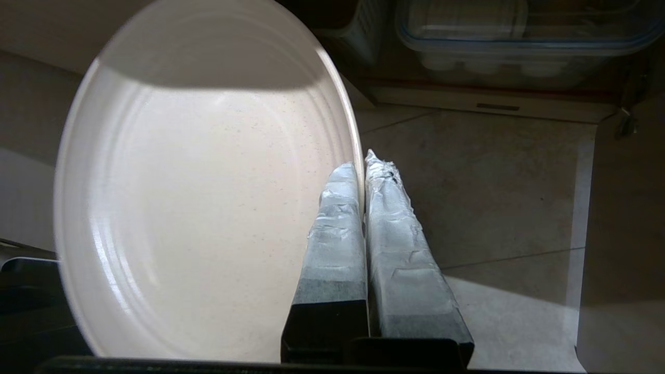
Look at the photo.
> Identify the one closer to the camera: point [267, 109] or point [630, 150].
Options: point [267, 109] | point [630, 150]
point [267, 109]
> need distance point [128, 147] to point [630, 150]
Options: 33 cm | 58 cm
58 cm
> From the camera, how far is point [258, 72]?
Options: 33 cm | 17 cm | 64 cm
17 cm
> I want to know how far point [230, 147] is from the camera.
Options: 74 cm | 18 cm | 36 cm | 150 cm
18 cm
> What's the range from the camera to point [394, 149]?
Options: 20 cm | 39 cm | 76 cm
76 cm
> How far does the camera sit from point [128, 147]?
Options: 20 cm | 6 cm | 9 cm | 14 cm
20 cm
